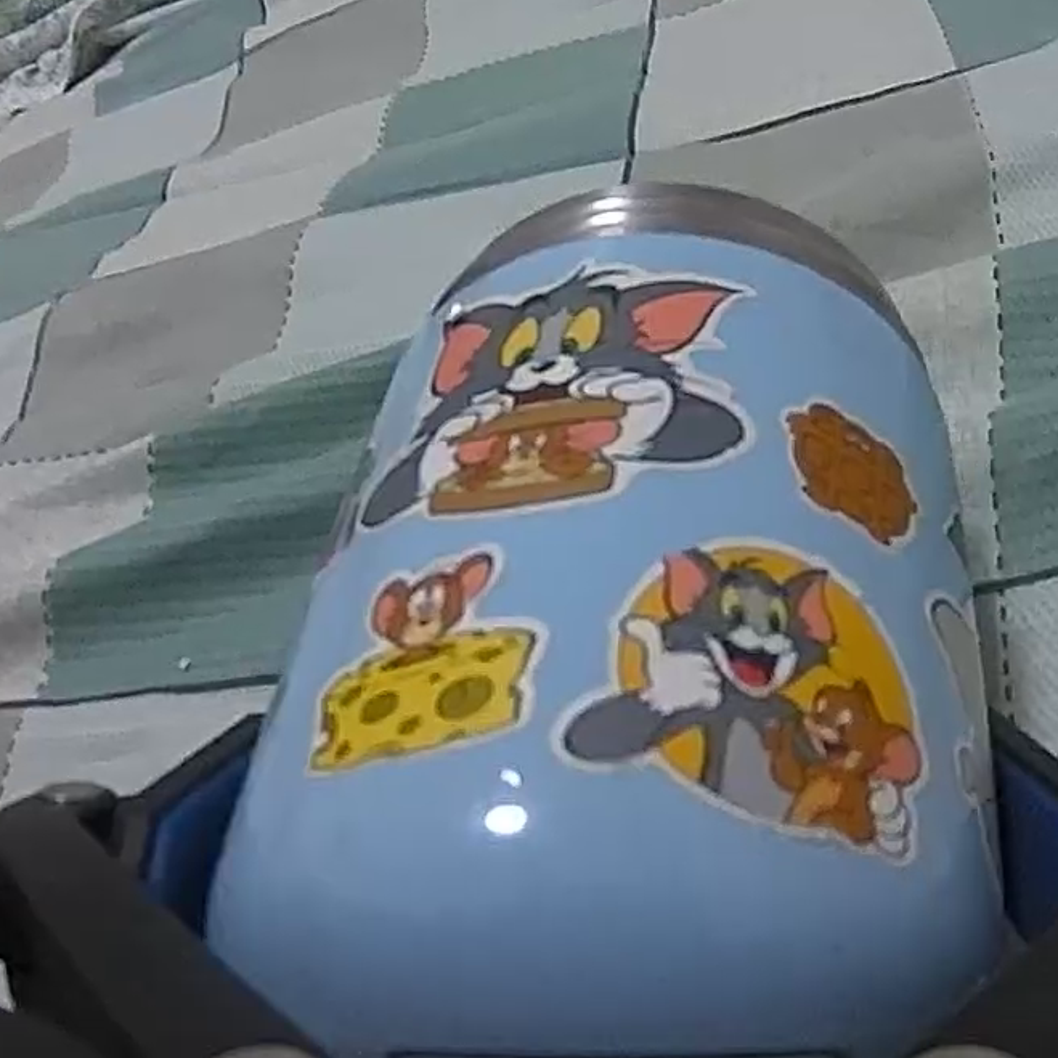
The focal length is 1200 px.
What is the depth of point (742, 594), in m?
0.093
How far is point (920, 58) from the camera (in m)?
0.328
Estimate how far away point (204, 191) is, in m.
0.422
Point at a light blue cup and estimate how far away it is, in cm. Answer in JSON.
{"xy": [622, 753], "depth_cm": 8.3}
